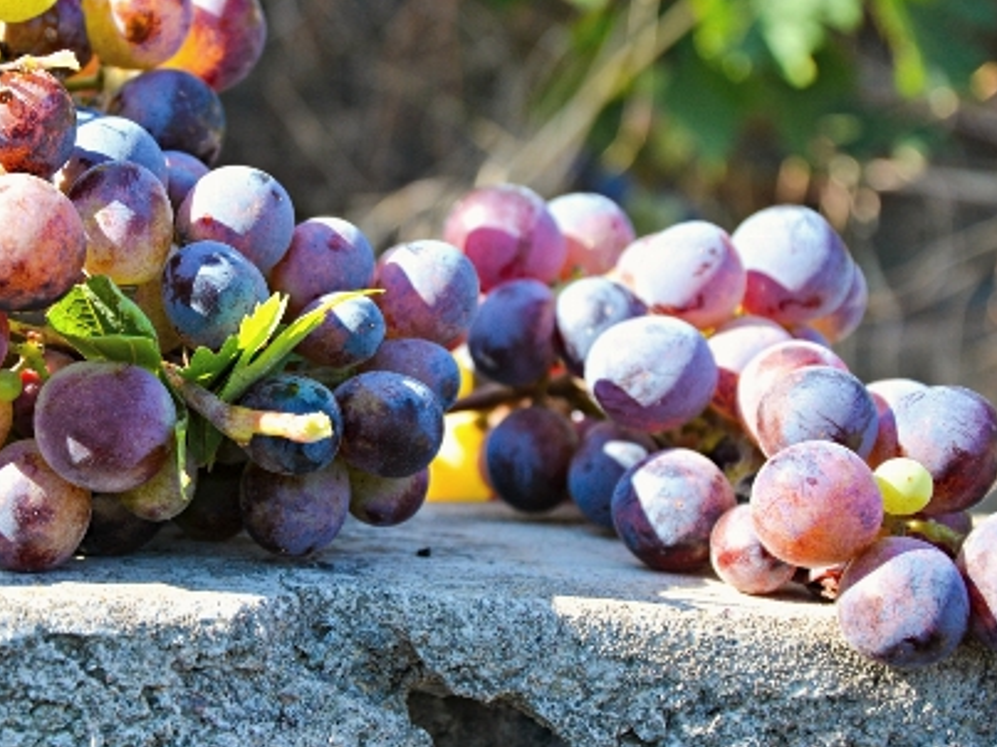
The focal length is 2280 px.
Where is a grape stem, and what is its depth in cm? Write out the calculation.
Location: (248, 416)
Opposite edges: (169, 382), (330, 436)
Size in the image = √((330 − 169)² + (436 − 382)²) = 170 px
Physical size ≈ 2.3 cm
Distance = focal length × physical size ÷ size in the image = 2280 × 2.3 ÷ 170 = 30.8 cm
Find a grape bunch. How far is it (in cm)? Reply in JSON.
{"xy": [745, 424], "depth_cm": 36.2}
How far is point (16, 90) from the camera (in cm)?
30.6
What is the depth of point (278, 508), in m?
0.324
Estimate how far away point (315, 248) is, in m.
0.337
